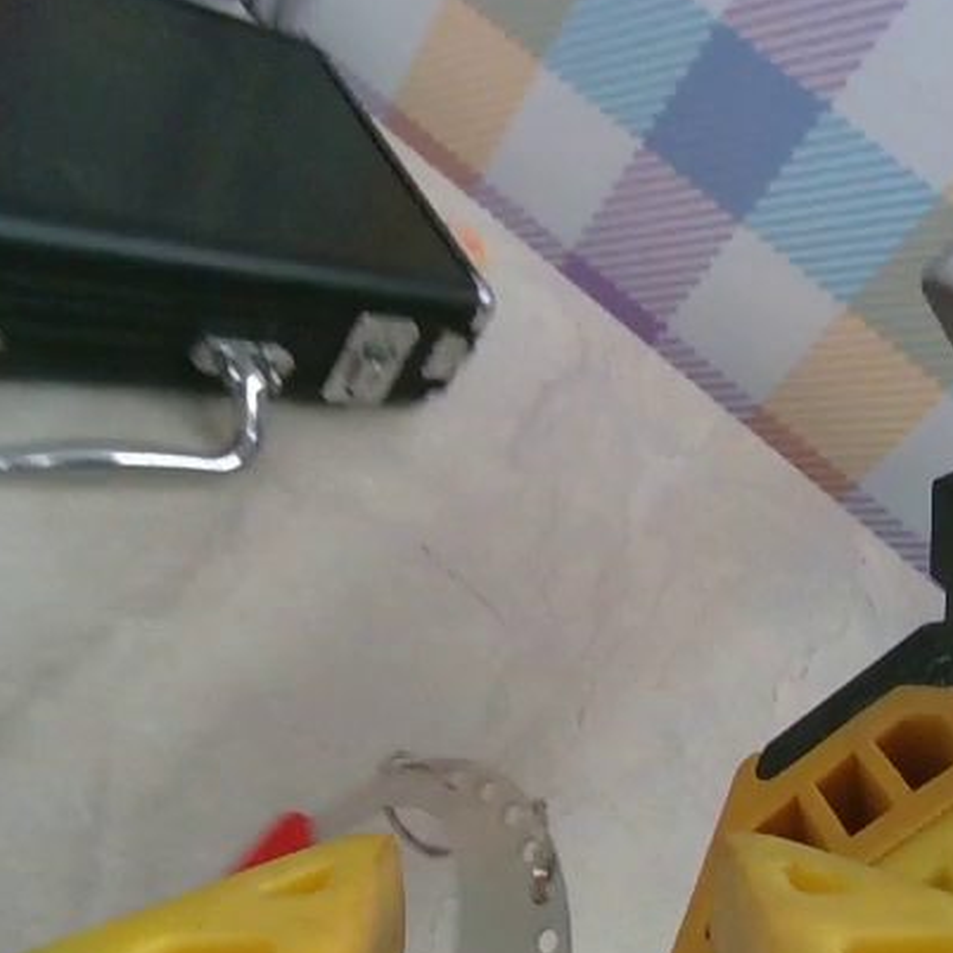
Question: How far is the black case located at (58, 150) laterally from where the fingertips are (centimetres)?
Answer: 15.2 left

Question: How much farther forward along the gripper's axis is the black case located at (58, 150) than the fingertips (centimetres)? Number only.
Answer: 24.2

